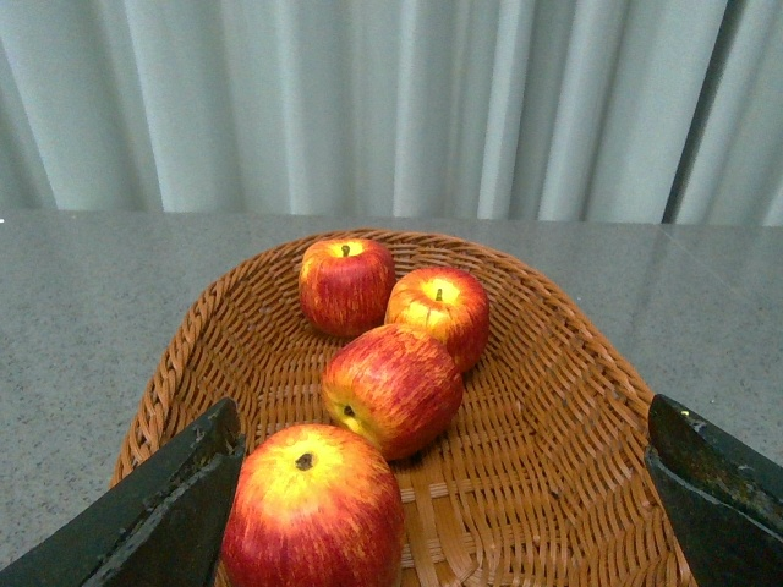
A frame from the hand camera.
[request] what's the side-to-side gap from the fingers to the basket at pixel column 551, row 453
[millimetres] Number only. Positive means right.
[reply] 79
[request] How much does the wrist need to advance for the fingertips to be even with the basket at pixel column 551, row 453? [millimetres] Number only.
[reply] 111
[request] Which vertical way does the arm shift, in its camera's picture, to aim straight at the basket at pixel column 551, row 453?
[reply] down
